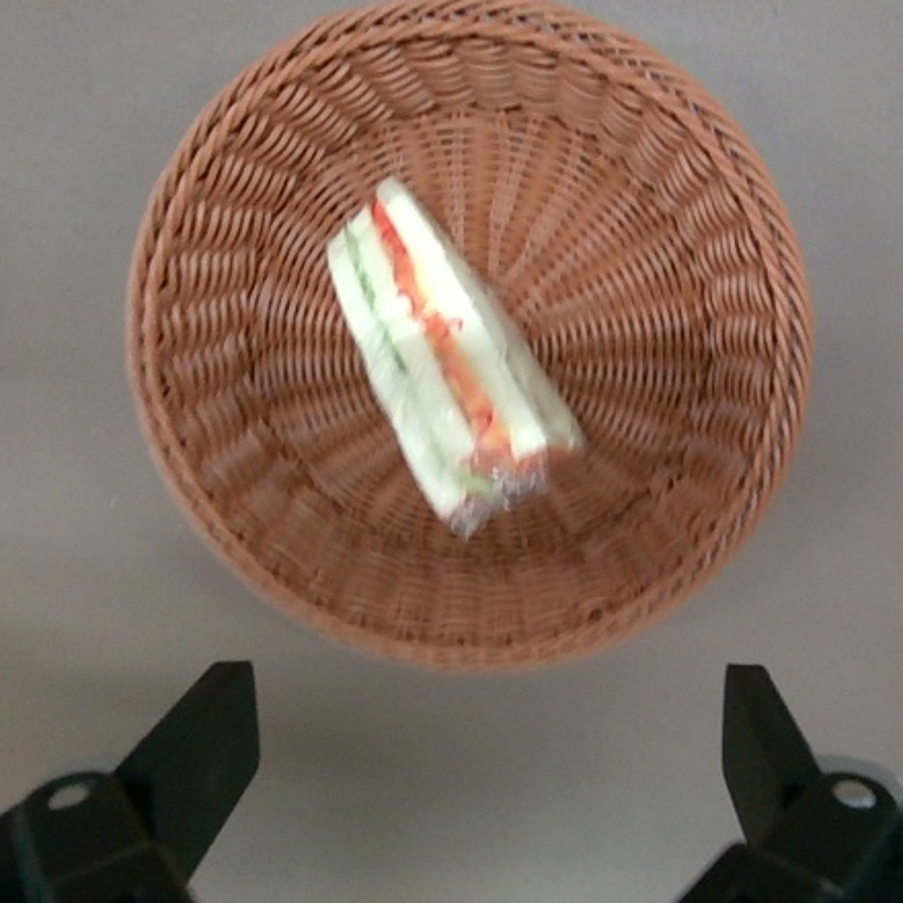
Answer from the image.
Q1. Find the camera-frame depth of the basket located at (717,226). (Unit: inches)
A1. 13.6

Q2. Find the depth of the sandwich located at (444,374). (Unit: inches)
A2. 11.4

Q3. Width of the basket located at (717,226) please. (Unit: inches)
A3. 11.3

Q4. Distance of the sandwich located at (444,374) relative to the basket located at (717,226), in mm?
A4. 140

